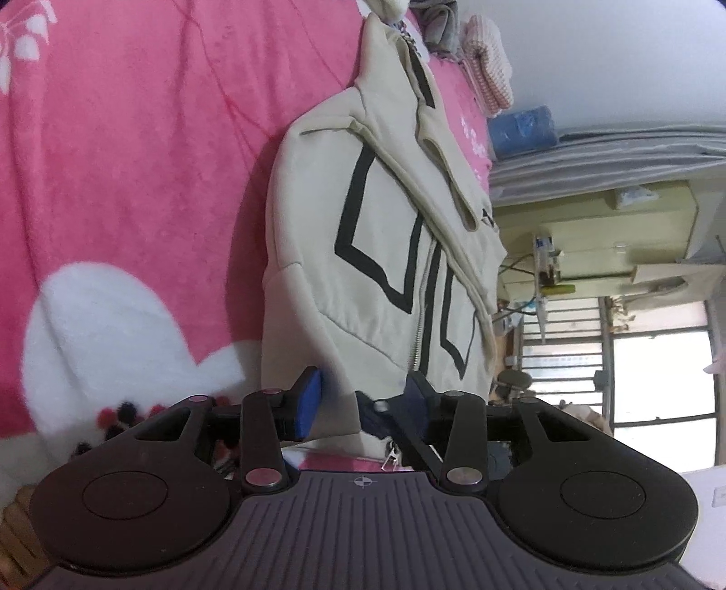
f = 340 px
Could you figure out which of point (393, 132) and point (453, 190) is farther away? point (453, 190)
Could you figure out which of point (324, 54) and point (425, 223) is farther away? point (425, 223)
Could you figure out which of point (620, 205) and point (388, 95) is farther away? point (620, 205)
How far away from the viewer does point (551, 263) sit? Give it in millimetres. about 2040 millimetres
